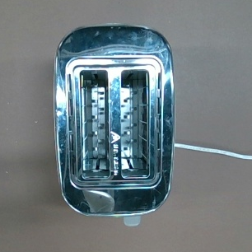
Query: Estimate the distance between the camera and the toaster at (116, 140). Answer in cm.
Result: Approximately 42 cm.
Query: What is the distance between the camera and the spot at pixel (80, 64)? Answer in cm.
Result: Approximately 41 cm.
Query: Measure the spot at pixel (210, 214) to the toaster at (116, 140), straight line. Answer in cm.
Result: Approximately 31 cm.
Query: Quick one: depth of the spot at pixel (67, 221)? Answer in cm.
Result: Approximately 60 cm.
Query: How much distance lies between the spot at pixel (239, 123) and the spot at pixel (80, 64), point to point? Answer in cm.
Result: Approximately 34 cm.
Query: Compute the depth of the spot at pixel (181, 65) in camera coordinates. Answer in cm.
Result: Approximately 59 cm.
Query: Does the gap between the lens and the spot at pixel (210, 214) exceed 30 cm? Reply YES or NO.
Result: YES.
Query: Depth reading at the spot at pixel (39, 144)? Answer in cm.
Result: Approximately 58 cm.
